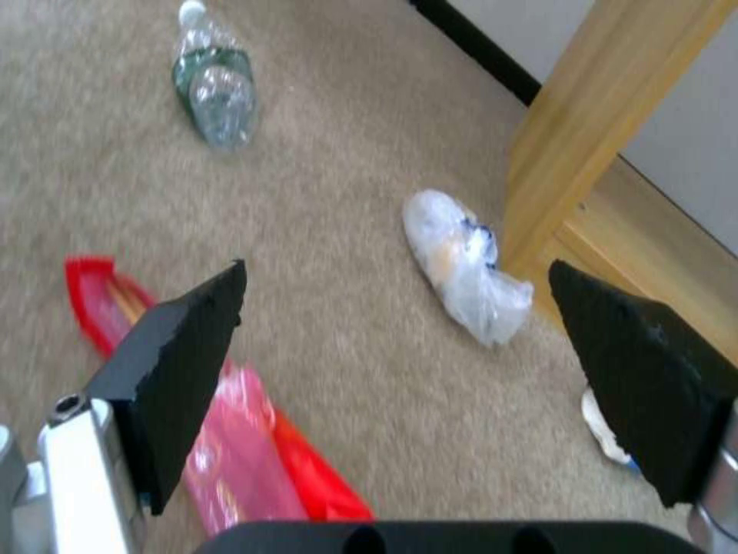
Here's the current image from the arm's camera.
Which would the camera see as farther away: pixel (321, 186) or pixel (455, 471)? pixel (321, 186)
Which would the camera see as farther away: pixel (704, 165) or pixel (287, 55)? pixel (704, 165)
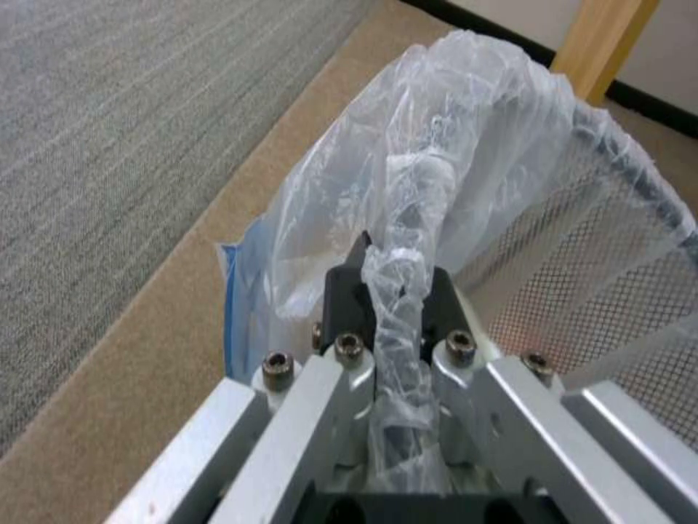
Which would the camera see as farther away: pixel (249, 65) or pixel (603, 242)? pixel (249, 65)
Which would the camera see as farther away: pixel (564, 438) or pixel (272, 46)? pixel (272, 46)
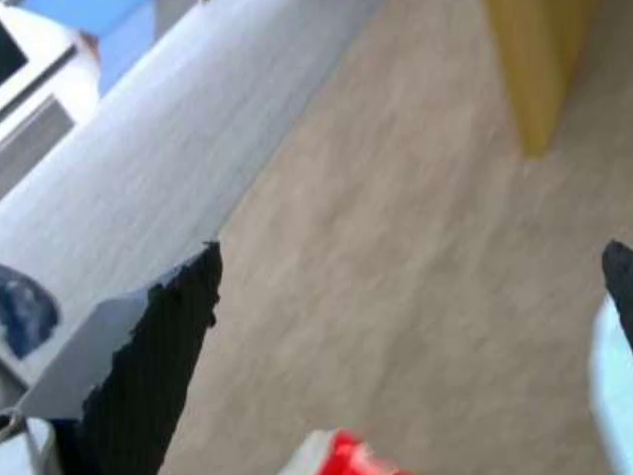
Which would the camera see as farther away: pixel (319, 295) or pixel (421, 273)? pixel (319, 295)
